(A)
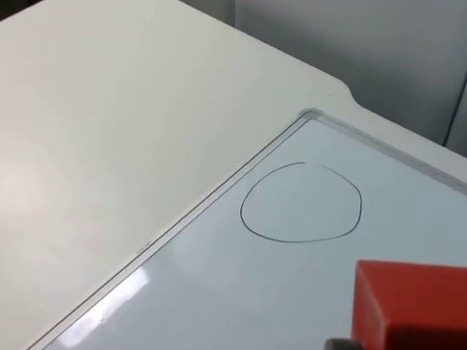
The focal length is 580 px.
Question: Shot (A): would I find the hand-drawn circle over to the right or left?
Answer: Right

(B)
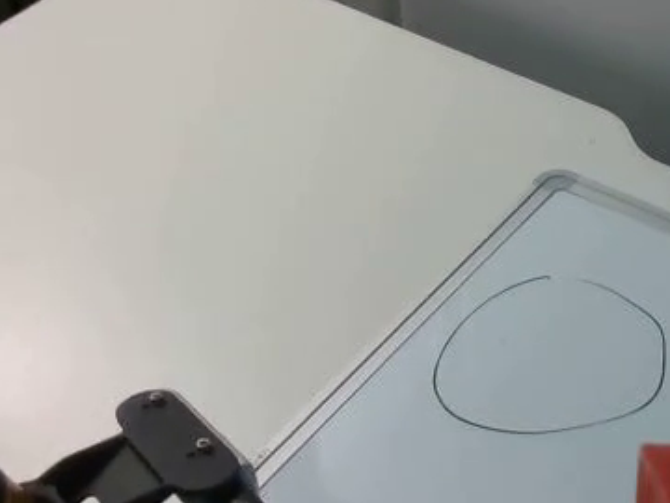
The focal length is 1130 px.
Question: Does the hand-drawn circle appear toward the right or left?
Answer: Right

